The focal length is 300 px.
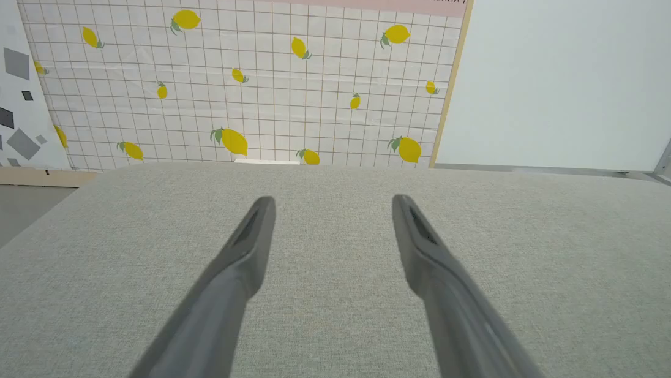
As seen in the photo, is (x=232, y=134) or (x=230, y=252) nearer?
(x=230, y=252)

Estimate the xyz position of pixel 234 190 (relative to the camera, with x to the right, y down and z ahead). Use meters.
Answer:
(-0.133, 0.001, 0.391)

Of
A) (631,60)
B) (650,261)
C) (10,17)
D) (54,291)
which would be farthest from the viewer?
(631,60)

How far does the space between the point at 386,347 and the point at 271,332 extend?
3.34 inches

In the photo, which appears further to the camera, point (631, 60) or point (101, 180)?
point (631, 60)

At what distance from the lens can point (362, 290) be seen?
259 millimetres

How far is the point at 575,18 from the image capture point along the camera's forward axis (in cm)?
100.7

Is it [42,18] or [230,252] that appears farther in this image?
[42,18]

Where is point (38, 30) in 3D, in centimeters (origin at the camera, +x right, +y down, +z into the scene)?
(-82.8, -44.3, 74.8)

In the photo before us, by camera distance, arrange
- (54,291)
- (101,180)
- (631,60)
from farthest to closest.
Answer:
(631,60)
(101,180)
(54,291)

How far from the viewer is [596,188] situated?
495mm

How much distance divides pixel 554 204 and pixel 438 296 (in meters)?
0.444

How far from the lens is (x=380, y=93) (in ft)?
3.015

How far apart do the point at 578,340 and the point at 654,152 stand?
1638mm

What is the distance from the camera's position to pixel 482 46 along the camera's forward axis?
1.031 m

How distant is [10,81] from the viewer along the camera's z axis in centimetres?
80.5

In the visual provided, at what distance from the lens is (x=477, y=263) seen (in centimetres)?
29.5

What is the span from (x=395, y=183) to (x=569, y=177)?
33.2 cm

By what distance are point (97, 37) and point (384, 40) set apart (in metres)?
0.806

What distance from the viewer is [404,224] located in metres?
0.096

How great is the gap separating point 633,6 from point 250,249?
5.060 ft

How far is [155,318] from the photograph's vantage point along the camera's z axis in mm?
224

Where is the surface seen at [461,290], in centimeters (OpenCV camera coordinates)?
(2.9, 2.3, 7.0)
